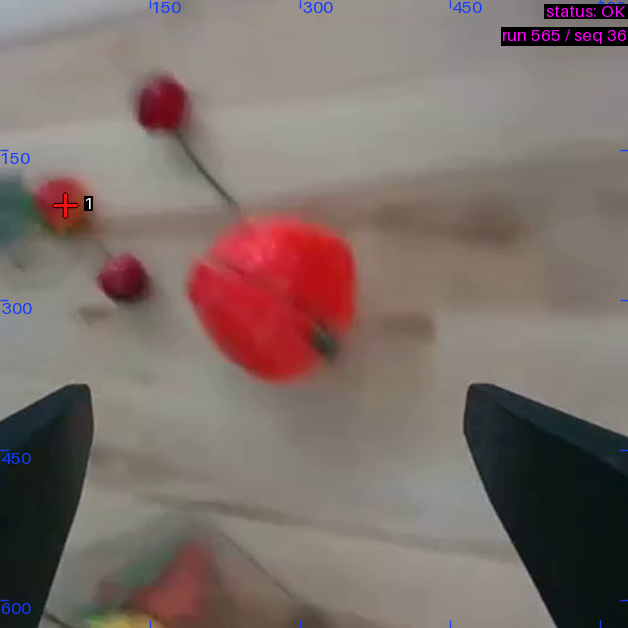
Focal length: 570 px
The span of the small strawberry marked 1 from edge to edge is 2.4 cm.
